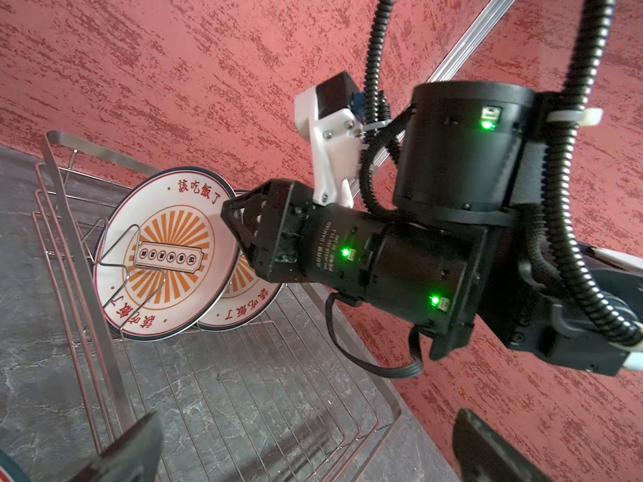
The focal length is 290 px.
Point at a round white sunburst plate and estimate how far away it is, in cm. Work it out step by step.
Pixel: (167, 251)
Opposite edges: (158, 173), (172, 334)
Span in pixels = sqrt((172 - 158)^2 + (334 - 173)^2) = 162 px
True span: about 17.7 cm
Distance from the camera = focal length * true span / span in pixels = 290 * 17.7 / 162 = 31.7 cm
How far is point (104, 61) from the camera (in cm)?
41.6
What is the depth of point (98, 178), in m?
0.489
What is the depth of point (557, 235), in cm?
12.1
